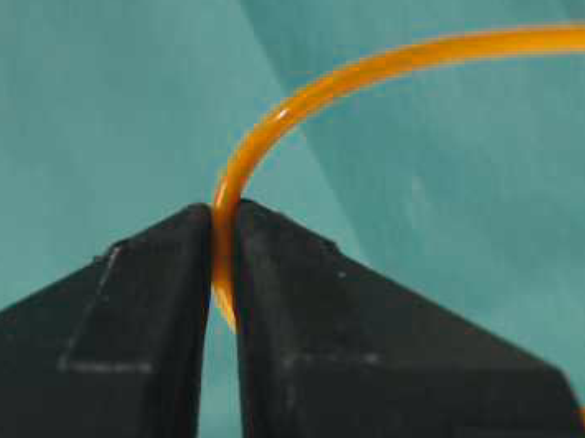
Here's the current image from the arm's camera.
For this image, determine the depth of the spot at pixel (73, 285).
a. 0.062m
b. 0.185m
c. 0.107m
c. 0.107m

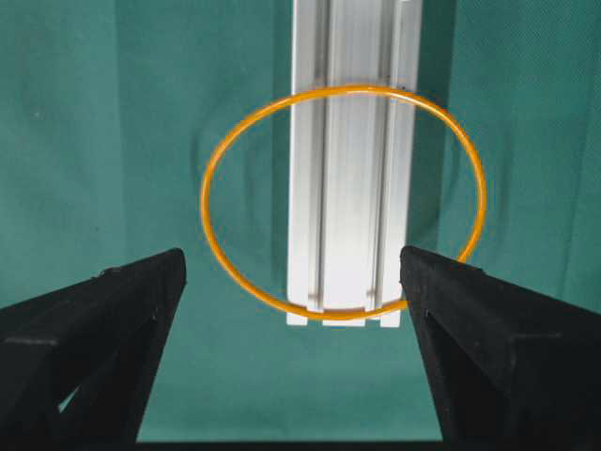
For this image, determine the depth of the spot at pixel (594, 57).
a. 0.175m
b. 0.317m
b. 0.317m

